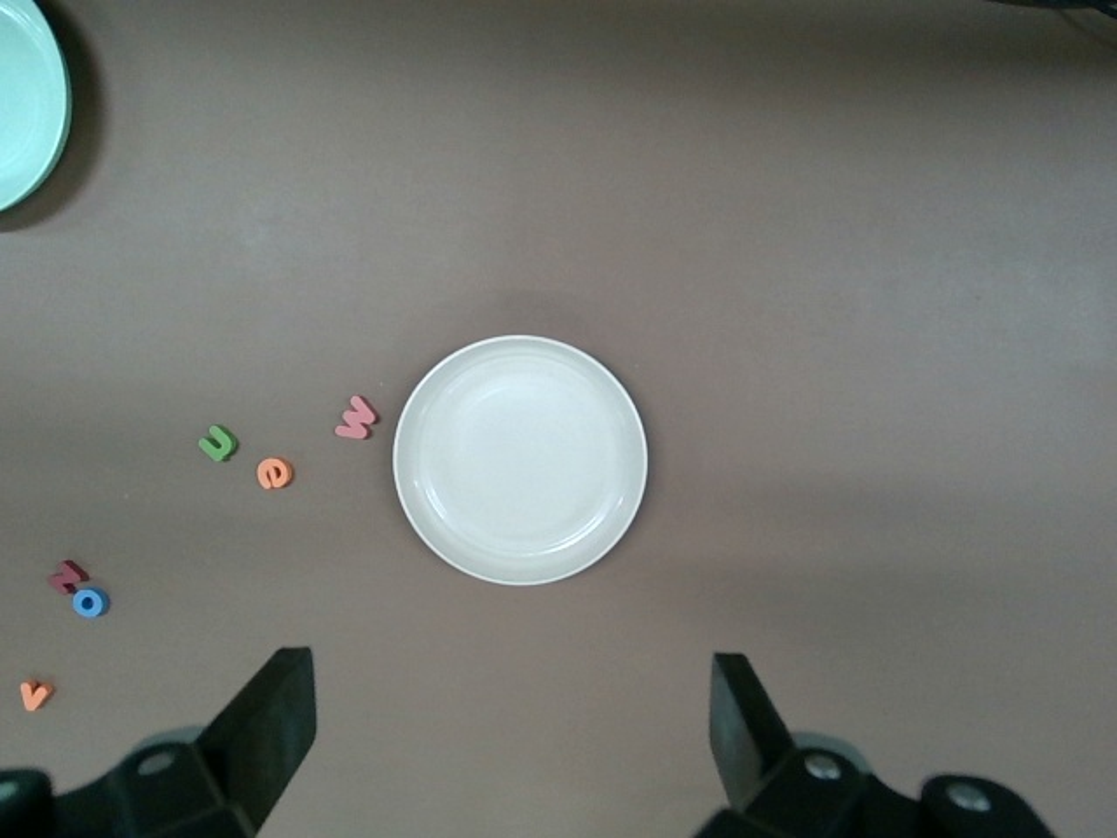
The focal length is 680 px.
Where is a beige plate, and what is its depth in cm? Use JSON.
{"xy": [520, 458], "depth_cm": 54.8}
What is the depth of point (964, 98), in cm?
51.6
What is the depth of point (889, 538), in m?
0.559
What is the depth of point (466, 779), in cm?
59.5
